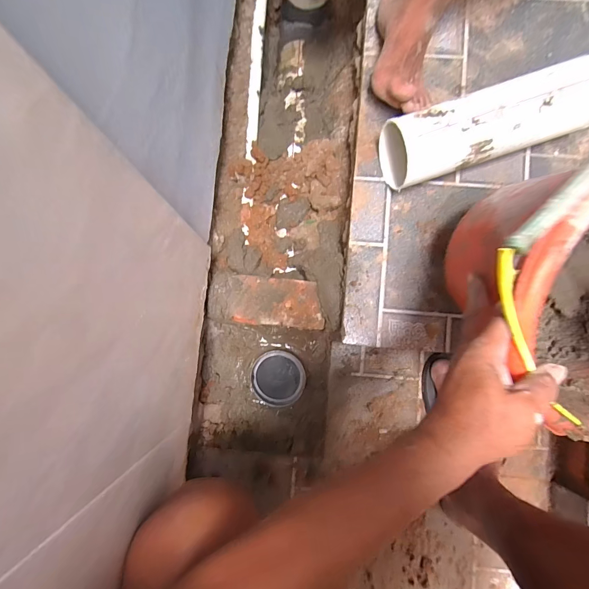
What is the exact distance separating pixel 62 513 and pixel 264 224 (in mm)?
516

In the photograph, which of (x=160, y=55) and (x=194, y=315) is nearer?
(x=160, y=55)

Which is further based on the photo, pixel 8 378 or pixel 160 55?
pixel 160 55

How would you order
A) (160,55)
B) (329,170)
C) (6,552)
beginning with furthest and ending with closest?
(329,170), (160,55), (6,552)

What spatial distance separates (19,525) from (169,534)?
0.152m

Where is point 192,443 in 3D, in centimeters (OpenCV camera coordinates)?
(-17.6, 25.7, 55.6)

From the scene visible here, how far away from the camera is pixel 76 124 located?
0.191 meters

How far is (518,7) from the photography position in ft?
1.899

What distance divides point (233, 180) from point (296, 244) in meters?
0.160

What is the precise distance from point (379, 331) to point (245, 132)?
16.87 inches

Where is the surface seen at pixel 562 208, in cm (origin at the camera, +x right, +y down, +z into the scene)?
(17.8, -5.6, 23.9)

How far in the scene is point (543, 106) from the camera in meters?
0.466

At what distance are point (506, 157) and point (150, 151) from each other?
0.517 m

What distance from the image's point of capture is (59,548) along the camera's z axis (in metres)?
0.196

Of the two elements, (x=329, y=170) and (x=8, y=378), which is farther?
(x=329, y=170)

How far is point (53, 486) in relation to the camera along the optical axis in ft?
0.620

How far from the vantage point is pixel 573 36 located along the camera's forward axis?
1.880 feet

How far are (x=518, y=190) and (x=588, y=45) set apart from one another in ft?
1.213

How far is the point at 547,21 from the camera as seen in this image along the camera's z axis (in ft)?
1.888

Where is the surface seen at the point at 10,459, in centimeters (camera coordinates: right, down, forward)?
(-14.3, 8.3, 15.8)

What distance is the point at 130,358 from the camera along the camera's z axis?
276 mm

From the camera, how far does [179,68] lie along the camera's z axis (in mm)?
364

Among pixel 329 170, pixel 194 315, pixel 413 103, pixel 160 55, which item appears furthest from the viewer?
pixel 329 170
